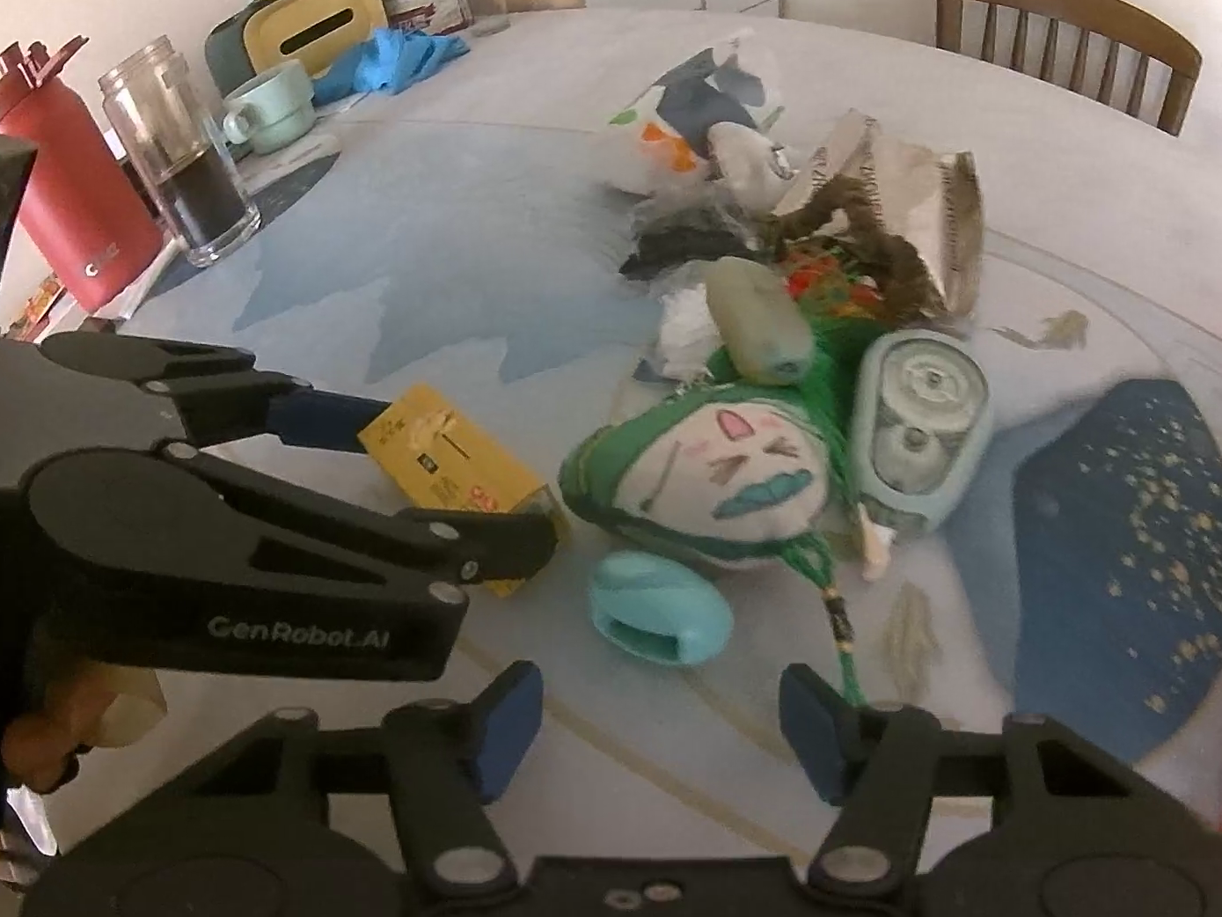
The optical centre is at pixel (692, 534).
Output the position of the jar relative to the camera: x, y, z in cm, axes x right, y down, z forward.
[-32.2, -24.2, 29.6]
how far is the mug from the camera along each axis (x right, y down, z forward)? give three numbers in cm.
[-35.7, -37.6, 42.2]
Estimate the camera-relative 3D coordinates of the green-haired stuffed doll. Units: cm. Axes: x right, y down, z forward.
[1.4, -0.9, 15.7]
